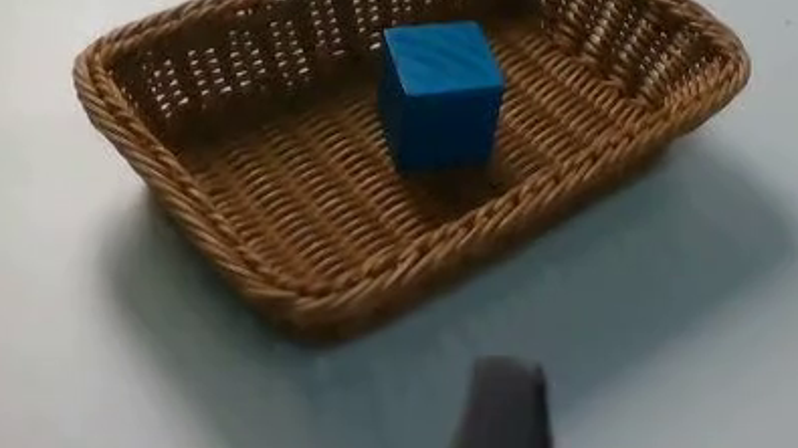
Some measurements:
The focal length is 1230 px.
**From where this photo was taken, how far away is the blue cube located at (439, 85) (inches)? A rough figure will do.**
23 in

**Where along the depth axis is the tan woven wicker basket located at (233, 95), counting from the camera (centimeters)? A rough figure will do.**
62 cm

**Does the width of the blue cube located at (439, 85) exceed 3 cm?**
yes

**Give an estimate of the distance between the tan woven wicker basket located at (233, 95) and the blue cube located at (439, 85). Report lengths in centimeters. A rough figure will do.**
11 cm

